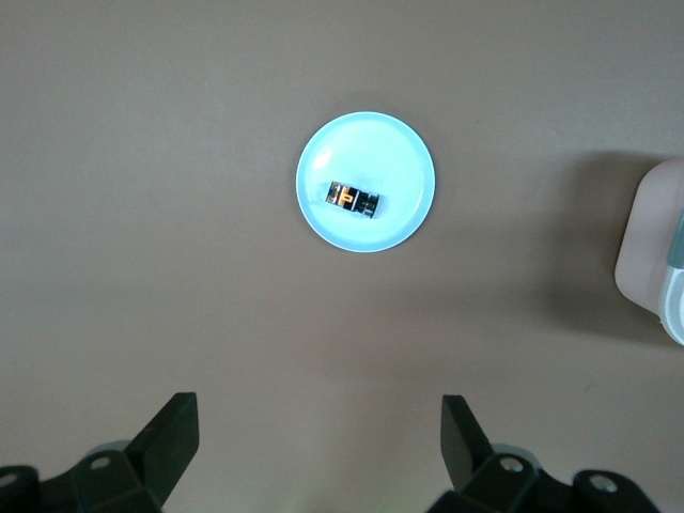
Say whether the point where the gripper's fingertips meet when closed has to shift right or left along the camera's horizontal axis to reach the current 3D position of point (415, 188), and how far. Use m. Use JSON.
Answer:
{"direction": "right", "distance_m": 0.105}

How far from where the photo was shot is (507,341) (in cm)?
60.8

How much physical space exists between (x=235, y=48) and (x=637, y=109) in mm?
539

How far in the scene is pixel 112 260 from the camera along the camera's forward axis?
2.011 ft

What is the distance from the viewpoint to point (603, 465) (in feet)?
2.089

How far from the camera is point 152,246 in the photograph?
0.606m

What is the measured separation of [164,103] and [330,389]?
47.8 centimetres

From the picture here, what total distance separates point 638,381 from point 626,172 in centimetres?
30.8

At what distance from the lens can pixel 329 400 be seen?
0.638 m

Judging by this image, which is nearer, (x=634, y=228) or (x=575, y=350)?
(x=634, y=228)

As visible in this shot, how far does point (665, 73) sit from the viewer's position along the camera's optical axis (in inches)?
20.97

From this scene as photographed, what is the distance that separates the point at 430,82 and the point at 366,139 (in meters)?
0.113

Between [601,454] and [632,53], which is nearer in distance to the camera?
[632,53]

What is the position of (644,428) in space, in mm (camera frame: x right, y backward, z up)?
(454, -622, -253)

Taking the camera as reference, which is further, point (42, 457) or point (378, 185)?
point (42, 457)

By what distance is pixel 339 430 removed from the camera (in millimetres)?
646

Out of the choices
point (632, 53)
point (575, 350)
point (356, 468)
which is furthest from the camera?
point (356, 468)

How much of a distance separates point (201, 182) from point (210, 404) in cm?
34.3

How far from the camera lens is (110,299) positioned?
624mm

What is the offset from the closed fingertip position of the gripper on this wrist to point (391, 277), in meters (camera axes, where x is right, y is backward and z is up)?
(0.077, -0.435, 0.039)

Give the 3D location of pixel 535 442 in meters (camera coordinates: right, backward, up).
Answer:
(0.295, -0.636, -0.281)

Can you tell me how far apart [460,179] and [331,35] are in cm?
25.6

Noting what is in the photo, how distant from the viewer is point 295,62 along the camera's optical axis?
1.807ft

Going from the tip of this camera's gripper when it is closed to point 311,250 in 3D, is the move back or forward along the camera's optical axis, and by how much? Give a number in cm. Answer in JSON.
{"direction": "forward", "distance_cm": 43.3}

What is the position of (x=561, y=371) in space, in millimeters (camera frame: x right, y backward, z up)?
(322, -613, -164)

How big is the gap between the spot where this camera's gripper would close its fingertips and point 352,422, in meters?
0.515

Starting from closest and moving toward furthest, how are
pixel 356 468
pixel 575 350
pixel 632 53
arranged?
pixel 632 53
pixel 575 350
pixel 356 468
